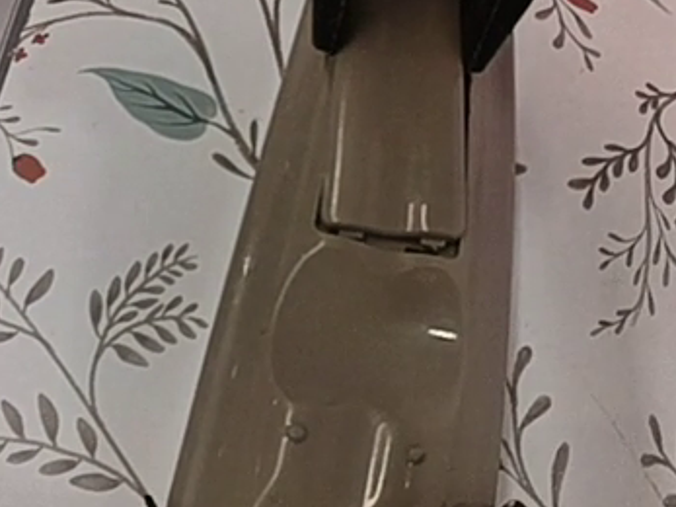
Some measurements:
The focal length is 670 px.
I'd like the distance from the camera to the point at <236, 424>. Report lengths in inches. 4 in or so.
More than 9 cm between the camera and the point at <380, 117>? Yes
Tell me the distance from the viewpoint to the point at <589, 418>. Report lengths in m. It's 0.12 m away.
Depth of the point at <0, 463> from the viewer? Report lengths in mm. Approximately 103 mm.
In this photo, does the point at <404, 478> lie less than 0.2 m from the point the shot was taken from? Yes
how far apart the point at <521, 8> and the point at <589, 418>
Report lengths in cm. roughly 8 cm
